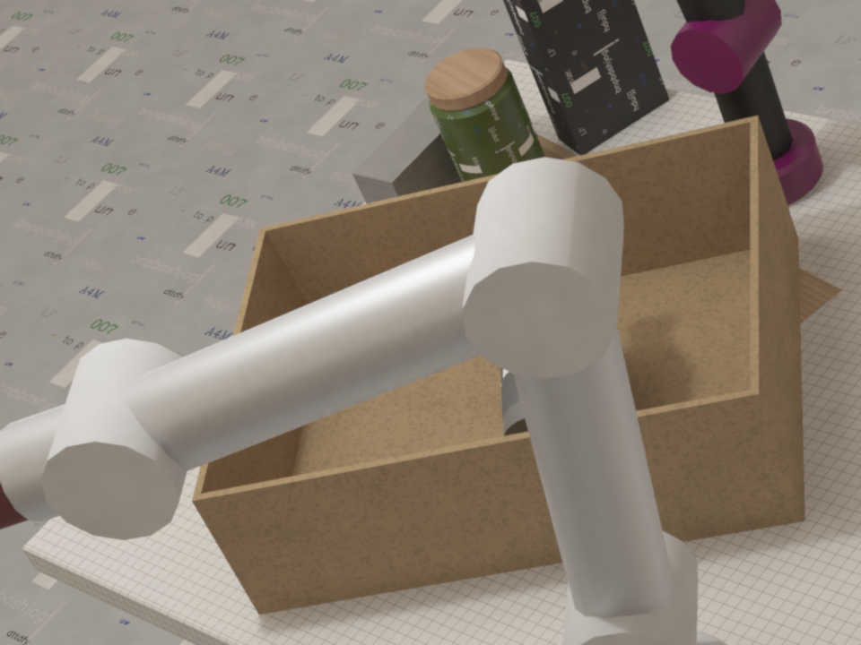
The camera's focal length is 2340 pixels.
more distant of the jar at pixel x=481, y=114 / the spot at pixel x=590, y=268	The jar at pixel x=481, y=114.
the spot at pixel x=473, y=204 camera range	1.8 m.
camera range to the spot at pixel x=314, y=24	3.7 m.
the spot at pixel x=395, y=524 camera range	1.6 m.
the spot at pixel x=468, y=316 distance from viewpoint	1.2 m.
